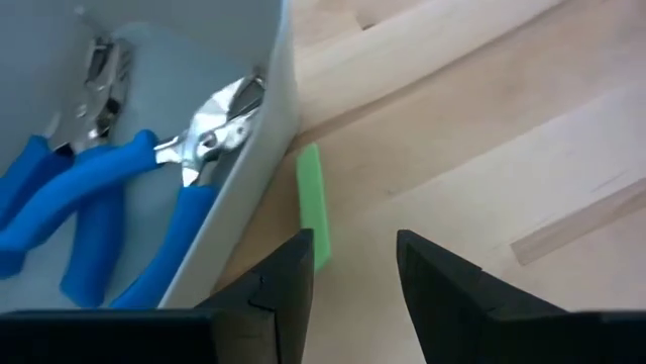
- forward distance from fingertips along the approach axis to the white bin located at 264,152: 0.039 m.
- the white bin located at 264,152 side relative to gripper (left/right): Left.
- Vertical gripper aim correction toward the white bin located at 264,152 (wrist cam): Up.
